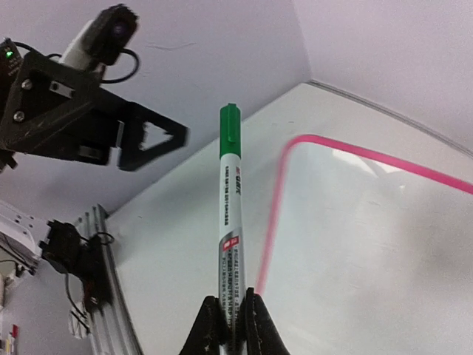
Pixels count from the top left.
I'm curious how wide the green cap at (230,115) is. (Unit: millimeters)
Something like 10mm.
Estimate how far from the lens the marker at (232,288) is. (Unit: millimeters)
About 87mm.
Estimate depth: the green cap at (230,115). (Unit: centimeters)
The depth is 13.5cm.
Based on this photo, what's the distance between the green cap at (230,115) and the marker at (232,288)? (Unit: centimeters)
Roughly 8.8cm.
